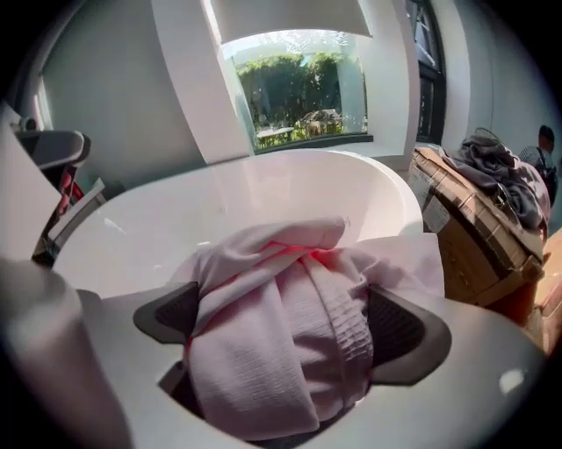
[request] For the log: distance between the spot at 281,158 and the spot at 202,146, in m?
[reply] 0.352
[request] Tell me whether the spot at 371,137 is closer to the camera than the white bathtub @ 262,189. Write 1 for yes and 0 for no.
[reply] 0
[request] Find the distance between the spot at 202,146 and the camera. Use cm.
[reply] 47.5
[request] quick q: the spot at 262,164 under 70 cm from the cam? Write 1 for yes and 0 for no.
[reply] 1
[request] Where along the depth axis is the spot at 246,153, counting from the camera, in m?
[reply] 0.528
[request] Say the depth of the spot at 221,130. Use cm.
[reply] 44.8
